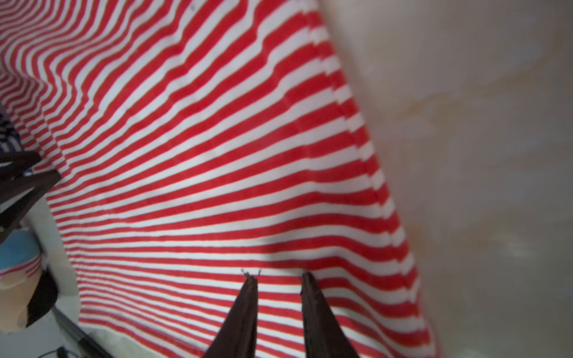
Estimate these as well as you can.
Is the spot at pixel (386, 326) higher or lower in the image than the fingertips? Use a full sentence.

In the image, the spot at pixel (386, 326) appears lower than the fingertips.

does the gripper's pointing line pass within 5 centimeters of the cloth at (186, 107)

no

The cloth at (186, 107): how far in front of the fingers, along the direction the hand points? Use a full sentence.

Moving straight along its axis, the tool tip reaches the level of the cloth at (186, 107) after 4 centimeters.

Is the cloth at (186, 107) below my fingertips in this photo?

No.

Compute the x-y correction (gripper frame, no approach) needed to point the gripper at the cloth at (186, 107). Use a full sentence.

In the gripper's own frame, pointing the fingers straight at the cloth at (186, 107) calls for a shift of 5 centimeters left and 7 centimeters up.

